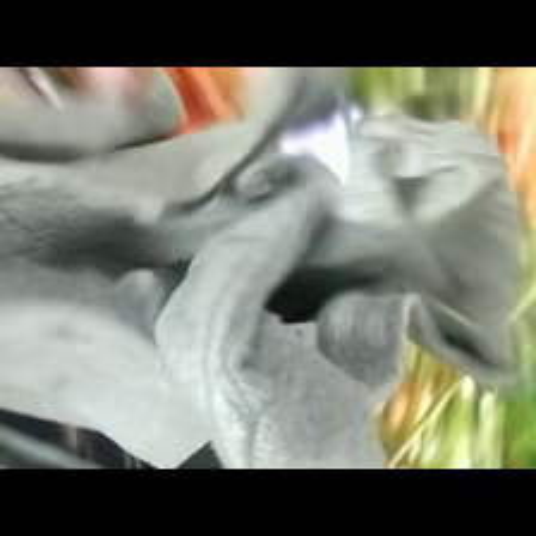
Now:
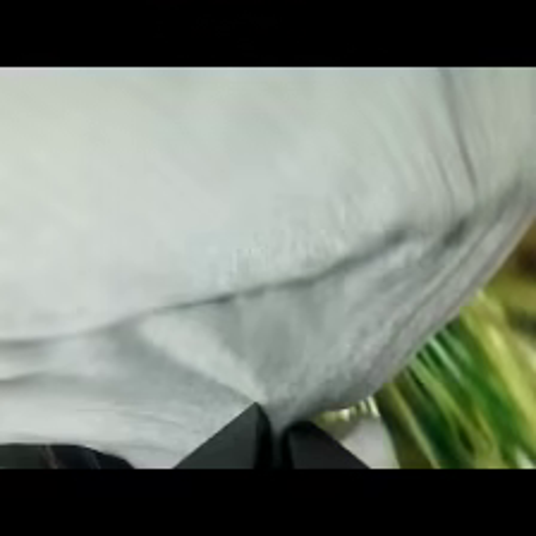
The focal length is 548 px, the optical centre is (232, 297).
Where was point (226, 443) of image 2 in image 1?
on the gripper
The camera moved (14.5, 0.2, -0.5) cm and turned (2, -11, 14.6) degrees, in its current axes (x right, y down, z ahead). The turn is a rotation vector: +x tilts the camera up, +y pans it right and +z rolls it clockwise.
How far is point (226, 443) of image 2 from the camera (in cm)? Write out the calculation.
Match in image 1: it moves with the camera, so can't triangulate
Depth by eye ≈ 12.5 cm
